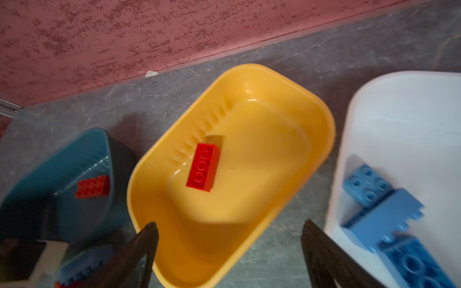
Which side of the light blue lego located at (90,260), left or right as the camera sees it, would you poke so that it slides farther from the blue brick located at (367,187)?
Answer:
right
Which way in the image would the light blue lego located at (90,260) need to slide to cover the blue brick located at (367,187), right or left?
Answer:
right
